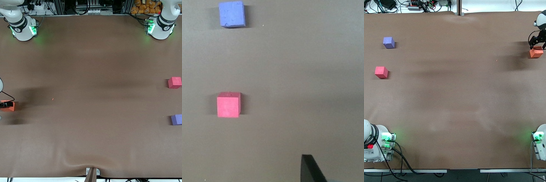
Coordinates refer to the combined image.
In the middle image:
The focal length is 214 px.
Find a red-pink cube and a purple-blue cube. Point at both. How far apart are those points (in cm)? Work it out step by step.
Red-pink cube: pixel (229, 105), depth ~ 59.4 cm
Purple-blue cube: pixel (232, 13), depth ~ 54.5 cm
Difference in the image plane ~ 24.0 cm
Depth difference = 59.4 - 54.5 = 4.9 cm
Straight-line distance = sqrt(difference in the image plane**2 + depth difference**2) = sqrt(24.0**2 + 4.9**2) = 24.5 cm
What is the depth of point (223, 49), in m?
0.622
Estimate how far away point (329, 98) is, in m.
0.637
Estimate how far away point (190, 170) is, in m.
0.706
